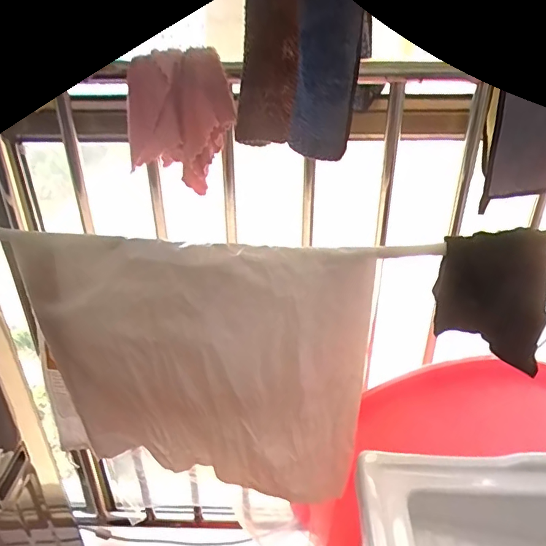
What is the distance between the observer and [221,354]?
61.4cm

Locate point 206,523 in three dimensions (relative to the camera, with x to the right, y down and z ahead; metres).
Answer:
(-0.154, 0.581, 1.093)

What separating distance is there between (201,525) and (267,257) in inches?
31.34

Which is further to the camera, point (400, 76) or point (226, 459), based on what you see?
point (226, 459)

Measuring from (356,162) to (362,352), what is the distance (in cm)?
28.0

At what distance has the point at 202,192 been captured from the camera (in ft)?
2.22

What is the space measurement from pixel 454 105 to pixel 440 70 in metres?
0.05

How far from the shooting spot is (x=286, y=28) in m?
0.55

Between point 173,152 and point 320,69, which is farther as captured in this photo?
point 173,152

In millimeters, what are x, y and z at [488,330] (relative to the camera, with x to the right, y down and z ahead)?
(279, 74, 609)

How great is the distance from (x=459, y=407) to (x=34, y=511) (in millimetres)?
988

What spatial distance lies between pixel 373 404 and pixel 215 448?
0.886 ft

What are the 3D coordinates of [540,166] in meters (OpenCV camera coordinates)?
(0.376, -0.150, 0.664)

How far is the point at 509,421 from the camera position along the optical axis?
769 mm

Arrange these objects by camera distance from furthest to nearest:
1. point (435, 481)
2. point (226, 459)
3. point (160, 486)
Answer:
point (160, 486) → point (226, 459) → point (435, 481)

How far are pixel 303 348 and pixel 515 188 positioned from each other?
384mm

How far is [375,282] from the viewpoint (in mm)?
613

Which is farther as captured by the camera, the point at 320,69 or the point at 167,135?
the point at 167,135

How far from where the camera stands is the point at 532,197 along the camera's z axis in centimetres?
68.3

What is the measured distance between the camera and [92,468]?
3.443 feet

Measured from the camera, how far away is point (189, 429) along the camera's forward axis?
66.9cm

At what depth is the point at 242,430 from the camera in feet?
2.16

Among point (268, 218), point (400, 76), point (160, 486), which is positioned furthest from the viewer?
point (160, 486)
